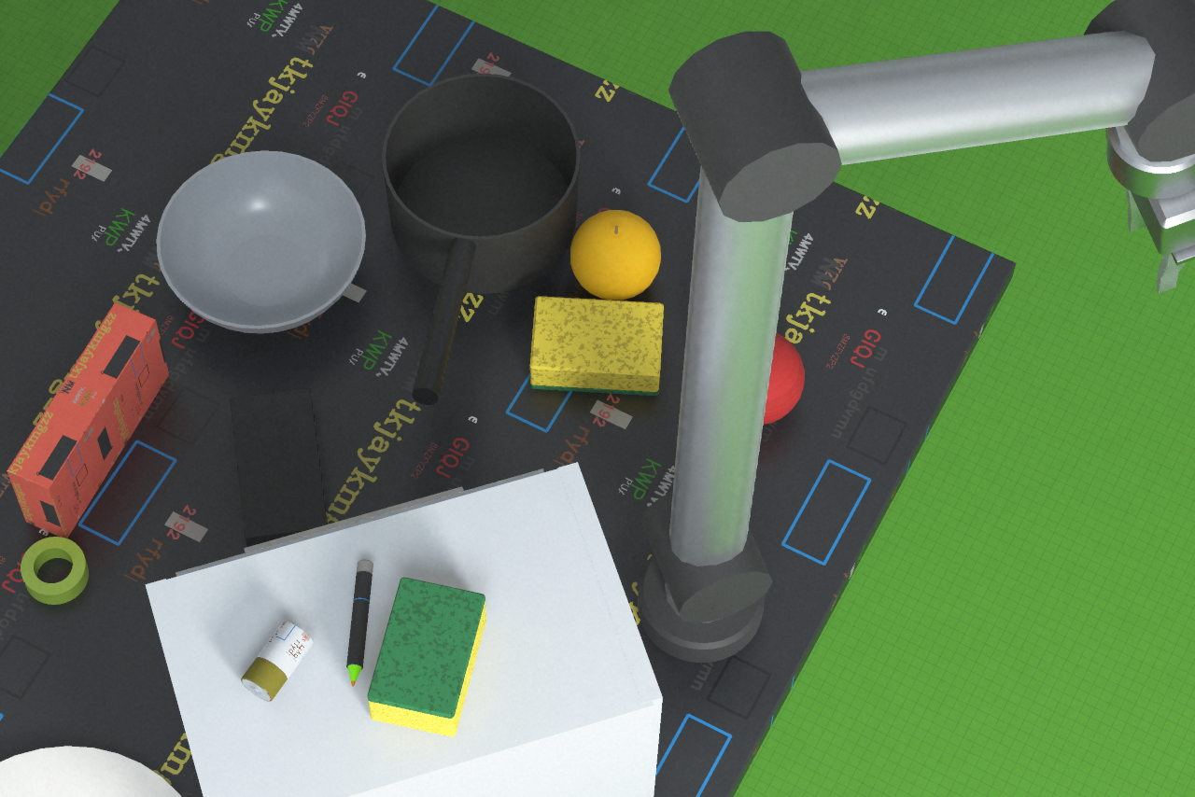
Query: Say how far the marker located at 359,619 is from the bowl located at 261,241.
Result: 2.0 feet.
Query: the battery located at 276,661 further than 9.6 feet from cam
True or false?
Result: False.
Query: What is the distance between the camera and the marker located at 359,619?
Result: 6.4 feet.
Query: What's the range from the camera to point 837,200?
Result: 8.3 feet.
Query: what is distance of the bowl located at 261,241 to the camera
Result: 8.1 feet.
